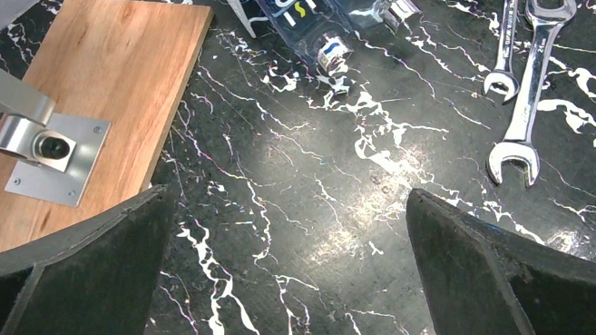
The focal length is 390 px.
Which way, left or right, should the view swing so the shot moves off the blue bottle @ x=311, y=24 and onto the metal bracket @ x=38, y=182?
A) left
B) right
A
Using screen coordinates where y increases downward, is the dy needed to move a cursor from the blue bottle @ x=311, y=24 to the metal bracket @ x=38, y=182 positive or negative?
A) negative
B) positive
B
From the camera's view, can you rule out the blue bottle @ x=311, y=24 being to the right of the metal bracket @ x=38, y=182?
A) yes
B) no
B
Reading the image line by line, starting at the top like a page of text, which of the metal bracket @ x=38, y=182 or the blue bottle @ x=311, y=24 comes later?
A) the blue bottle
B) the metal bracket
B
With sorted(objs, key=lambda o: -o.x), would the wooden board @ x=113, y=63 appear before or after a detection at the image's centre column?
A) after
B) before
A
